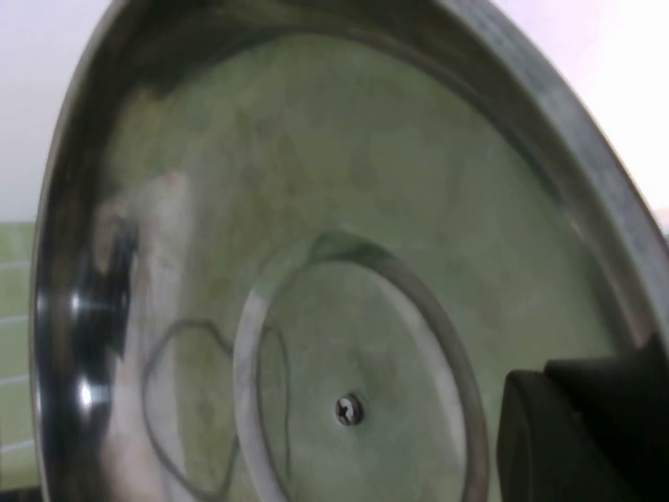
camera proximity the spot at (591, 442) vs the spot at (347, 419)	the spot at (591, 442)
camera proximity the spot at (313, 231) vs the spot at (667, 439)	the spot at (667, 439)
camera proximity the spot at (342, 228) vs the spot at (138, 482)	the spot at (342, 228)
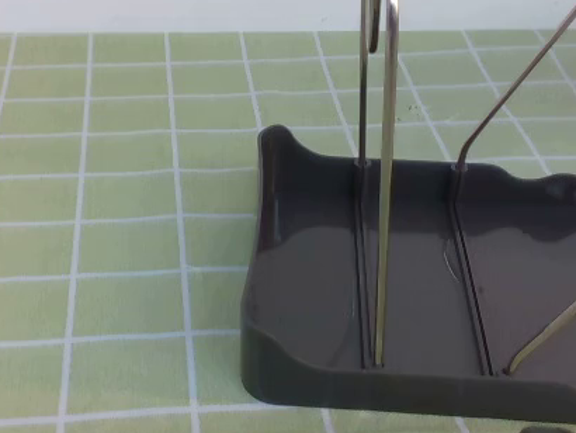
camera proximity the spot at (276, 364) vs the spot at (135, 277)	the spot at (276, 364)
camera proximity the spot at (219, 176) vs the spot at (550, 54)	the spot at (219, 176)
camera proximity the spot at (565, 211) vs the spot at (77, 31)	the spot at (565, 211)
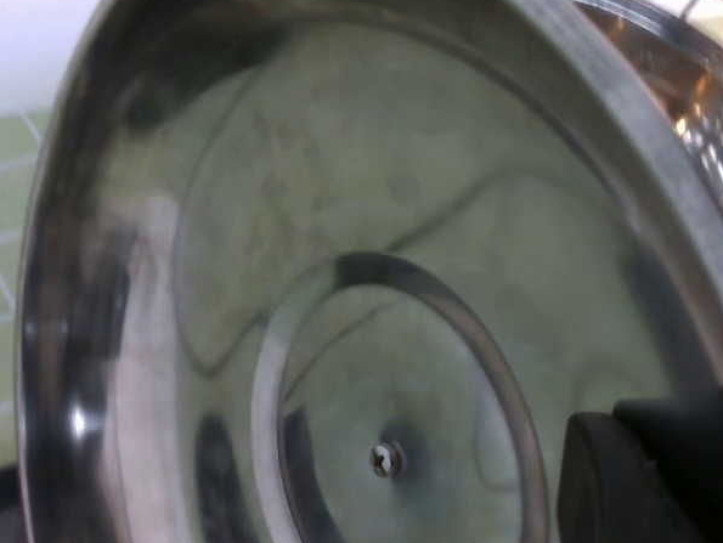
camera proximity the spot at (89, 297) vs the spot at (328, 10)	the spot at (328, 10)
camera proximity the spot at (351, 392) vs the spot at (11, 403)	the spot at (351, 392)
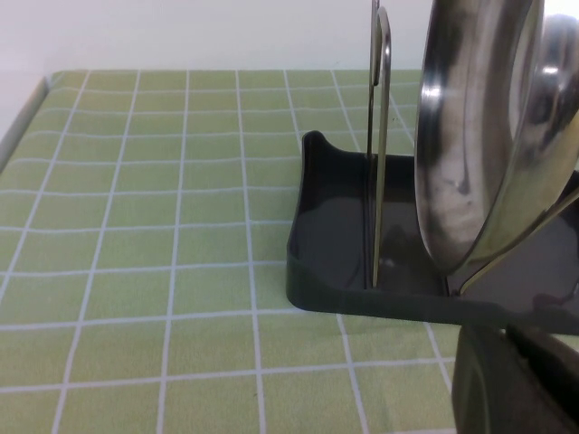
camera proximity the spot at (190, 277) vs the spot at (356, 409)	the spot at (356, 409)
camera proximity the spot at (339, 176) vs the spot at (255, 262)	the spot at (255, 262)
